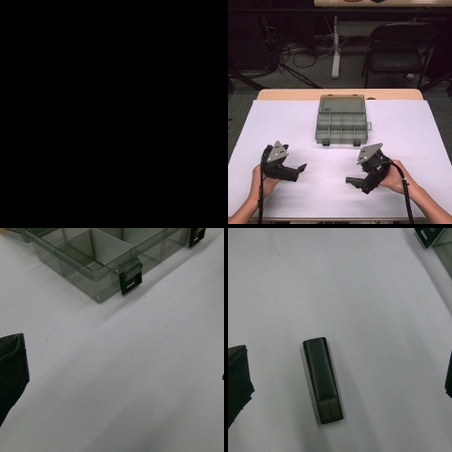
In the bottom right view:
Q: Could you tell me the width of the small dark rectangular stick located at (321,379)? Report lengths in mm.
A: 17 mm.
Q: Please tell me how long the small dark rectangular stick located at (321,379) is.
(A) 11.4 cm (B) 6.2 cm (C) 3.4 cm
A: B
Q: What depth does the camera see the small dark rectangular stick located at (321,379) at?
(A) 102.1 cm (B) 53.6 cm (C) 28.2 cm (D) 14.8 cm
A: D
